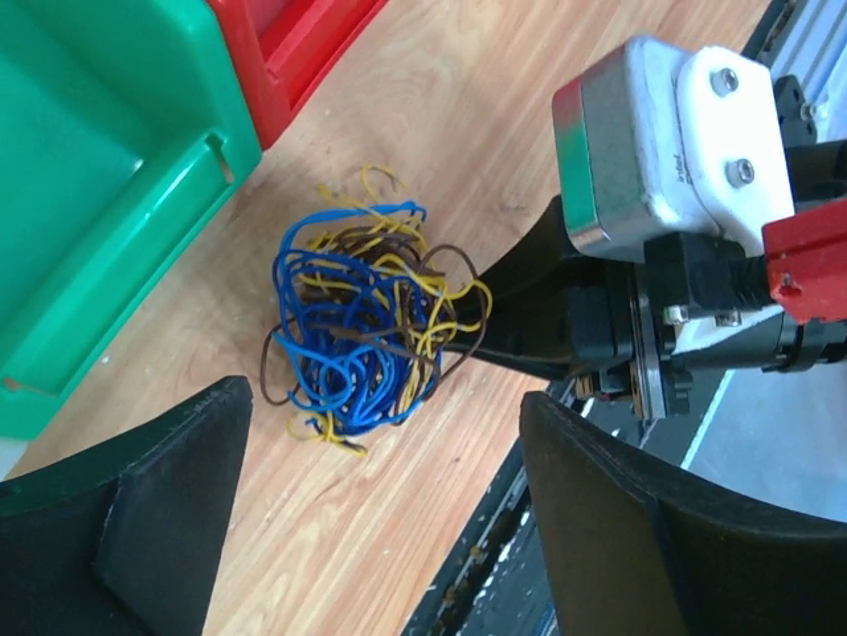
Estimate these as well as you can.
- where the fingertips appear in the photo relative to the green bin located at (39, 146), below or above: below
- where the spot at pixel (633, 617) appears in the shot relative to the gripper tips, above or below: below
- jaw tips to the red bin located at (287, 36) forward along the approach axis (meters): 0.113
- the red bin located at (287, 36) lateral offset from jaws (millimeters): left 34
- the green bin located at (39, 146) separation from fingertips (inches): 5.8
